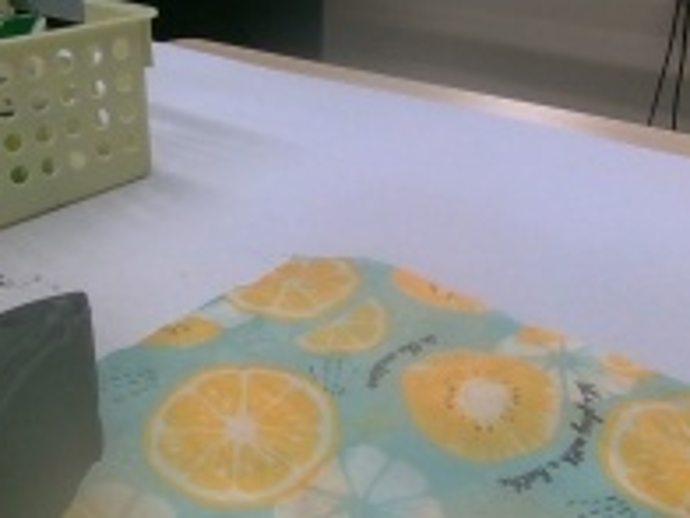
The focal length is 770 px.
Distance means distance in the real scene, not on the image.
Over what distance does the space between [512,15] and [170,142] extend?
1268 millimetres

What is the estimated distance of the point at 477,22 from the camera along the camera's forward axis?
1608 millimetres

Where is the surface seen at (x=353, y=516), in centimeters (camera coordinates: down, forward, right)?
(6.3, 18.6, 0.2)

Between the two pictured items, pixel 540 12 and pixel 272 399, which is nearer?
pixel 272 399

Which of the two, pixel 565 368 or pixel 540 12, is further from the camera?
pixel 540 12

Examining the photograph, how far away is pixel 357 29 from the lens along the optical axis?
1797mm

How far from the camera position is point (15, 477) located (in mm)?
73

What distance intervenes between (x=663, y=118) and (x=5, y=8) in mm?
1299

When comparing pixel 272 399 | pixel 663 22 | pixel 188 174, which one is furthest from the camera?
pixel 663 22

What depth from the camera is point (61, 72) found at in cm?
34.2

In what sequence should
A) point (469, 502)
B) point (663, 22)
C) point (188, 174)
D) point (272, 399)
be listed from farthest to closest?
point (663, 22)
point (188, 174)
point (272, 399)
point (469, 502)

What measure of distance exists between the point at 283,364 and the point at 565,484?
0.092 meters

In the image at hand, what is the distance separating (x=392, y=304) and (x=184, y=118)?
274mm

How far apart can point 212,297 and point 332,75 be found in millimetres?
396

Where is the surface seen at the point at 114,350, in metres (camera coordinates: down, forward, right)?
(0.029, 0.246, -0.074)

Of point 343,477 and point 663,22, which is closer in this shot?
point 343,477

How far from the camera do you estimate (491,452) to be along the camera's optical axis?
0.205 meters

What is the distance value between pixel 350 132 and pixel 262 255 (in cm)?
16.2

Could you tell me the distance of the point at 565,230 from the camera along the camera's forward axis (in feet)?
1.110

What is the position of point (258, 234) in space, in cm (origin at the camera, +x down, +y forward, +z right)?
(-1.1, 34.1, -3.8)

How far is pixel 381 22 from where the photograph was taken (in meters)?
1.750

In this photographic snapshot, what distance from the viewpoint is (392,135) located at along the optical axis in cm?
45.2

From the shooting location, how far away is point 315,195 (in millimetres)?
377
